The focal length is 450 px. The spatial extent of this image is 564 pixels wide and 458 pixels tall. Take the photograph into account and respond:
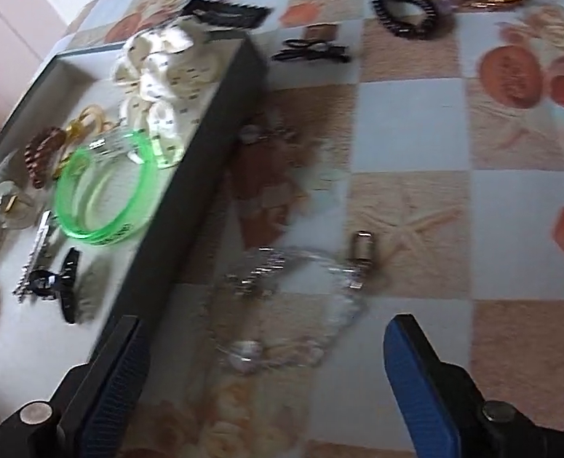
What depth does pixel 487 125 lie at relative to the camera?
215 mm

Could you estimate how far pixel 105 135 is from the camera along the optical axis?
263 millimetres

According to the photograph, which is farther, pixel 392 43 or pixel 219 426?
pixel 392 43

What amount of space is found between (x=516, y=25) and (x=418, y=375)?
25.2 cm

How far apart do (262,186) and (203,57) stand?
0.081 m

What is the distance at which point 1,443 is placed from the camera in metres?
0.061

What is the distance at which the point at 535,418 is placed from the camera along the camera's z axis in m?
0.147

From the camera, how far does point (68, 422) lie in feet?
0.237

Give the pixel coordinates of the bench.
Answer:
(531, 223)

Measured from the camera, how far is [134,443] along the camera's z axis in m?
0.196

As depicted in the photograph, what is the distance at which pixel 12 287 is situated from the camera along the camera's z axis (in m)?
0.263

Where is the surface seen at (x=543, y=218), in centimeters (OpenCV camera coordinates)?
(12.2, -0.4, 18.3)

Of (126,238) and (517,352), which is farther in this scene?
(126,238)

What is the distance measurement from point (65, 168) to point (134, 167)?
0.048 metres

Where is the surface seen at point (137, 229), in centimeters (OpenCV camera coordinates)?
(-8.2, 0.0, 24.7)

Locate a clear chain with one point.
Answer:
[284, 304]

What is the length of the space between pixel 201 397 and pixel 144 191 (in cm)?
11.4

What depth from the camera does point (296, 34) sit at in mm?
299

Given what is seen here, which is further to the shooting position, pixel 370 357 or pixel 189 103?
pixel 189 103
